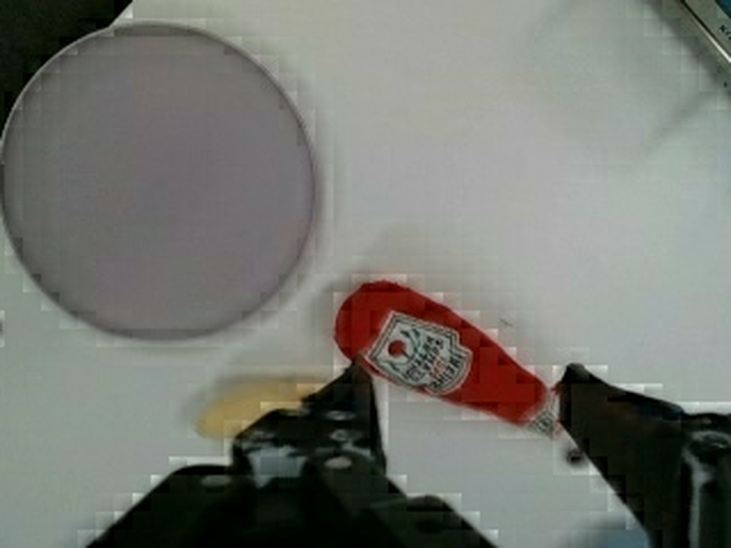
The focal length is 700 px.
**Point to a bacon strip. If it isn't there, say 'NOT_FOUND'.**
NOT_FOUND

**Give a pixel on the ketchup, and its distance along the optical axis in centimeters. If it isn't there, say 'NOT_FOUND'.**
(439, 361), 53.3 centimeters

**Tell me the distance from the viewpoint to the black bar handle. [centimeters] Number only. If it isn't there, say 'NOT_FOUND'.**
NOT_FOUND

